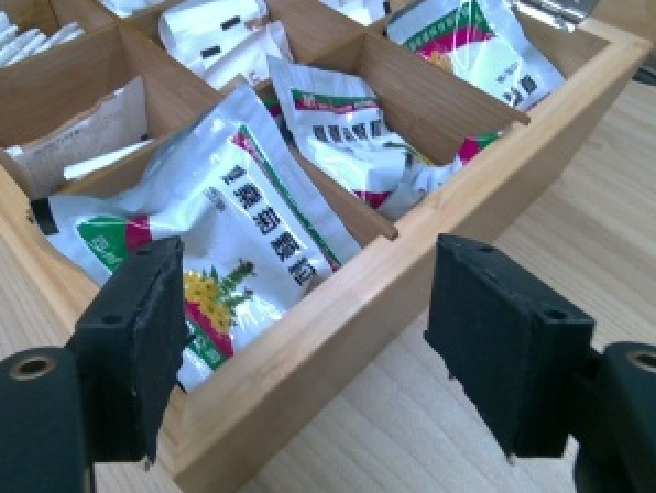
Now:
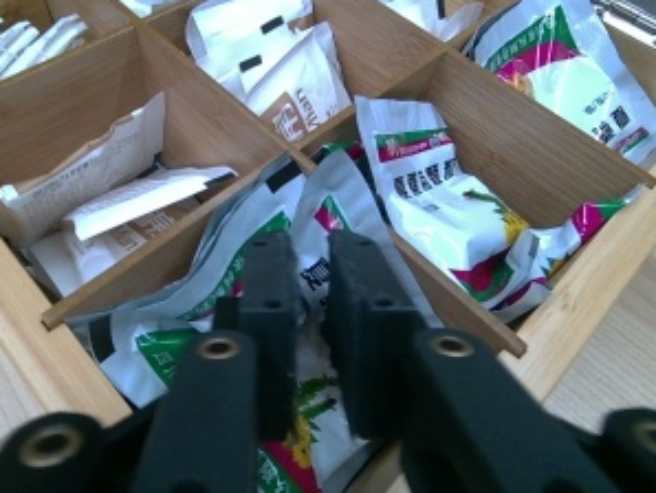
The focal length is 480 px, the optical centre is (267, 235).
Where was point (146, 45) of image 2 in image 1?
[126, 39]
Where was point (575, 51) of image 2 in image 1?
[491, 34]
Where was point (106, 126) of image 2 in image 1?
[94, 102]
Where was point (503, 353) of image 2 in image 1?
[379, 237]
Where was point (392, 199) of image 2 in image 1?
[309, 139]
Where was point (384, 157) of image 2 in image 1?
[299, 106]
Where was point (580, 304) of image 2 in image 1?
[449, 205]
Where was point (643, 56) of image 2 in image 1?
[547, 34]
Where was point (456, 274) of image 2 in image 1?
[358, 192]
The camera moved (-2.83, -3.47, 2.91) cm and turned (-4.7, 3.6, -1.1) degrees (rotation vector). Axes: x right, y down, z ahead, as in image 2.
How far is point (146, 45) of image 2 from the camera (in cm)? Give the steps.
In image 1: (126, 39)
Lens distortion: small
Without the rotation = (126, 39) rotated by (4.7, -3.6, 1.1) degrees = (91, -17)
Parallax in y = -17 - 45 = -62 px
Pixels from centre = -17 - 235 = -252 px
Depth = (focal length * move down - pixels from centre * move ahead) / parallax = (480 * (-3.47) - (-252) * 2.91) / (-62) = (-1665.6 - (-733.32)) / (-62) = -932.28 / (-62) = 15.0 cm
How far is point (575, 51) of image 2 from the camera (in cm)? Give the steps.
In image 1: (491, 34)
Lens distortion: small
Without the rotation = (491, 34) rotated by (4.7, -3.6, 1.1) degrees = (467, -3)
Parallax in x = 467 - 575 = -108 px
Pixels from centre = 467 - 267 = 200 px
Depth = (focal length * move right - pixels from centre * move ahead) / parallax = (480 * (-2.83) - 200 * 2.91) / (-108) = (-1358.4 - 582) / (-108) = -1940.4 / (-108) = 18.0 cm
